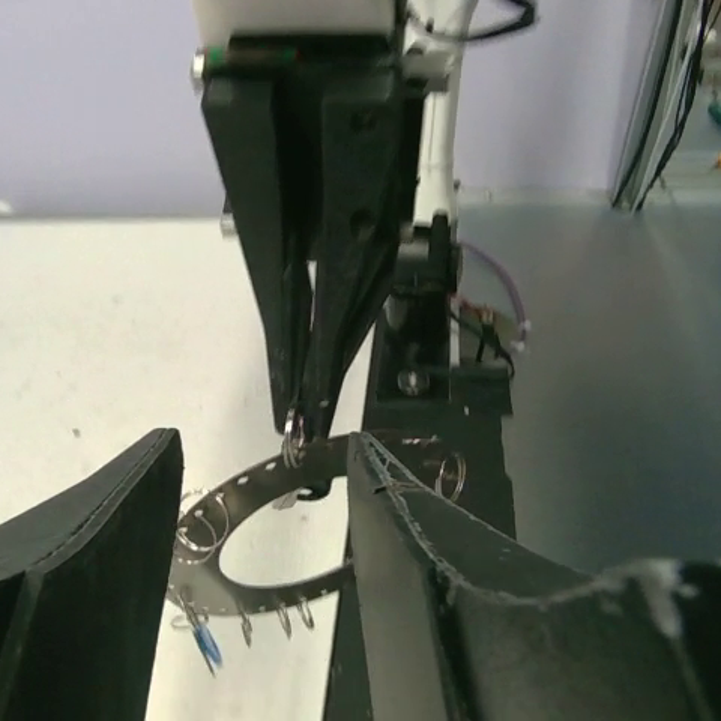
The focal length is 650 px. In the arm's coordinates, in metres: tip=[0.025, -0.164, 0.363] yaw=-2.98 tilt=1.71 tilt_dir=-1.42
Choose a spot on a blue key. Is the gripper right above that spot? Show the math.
Blue key: pixel (206, 643)
Spot straight below the gripper: below the picture
Error right in the picture: about -0.090 m
Error up in the picture: about 0.113 m
Picture right, in the arm's axes = (cos(yaw), sin(yaw)) = (cos(-2.98), sin(-2.98)) = (-0.987, -0.161)
Picture up, in the arm's axes = (-sin(yaw), cos(yaw)) = (0.161, -0.987)
Move = error right * picture right + error up * picture up = -0.090 * (-0.987, -0.161) + 0.113 * (0.161, -0.987) = (0.107, -0.097) m
Goal = tip + move = (0.025, -0.164) + (0.107, -0.097) = (0.132, -0.261) m
Length of the move = sqrt(0.107^2 + (-0.097)^2) = 0.144 m
Lined up (within 0.02 m)? 0.144 >= 0.02, so no
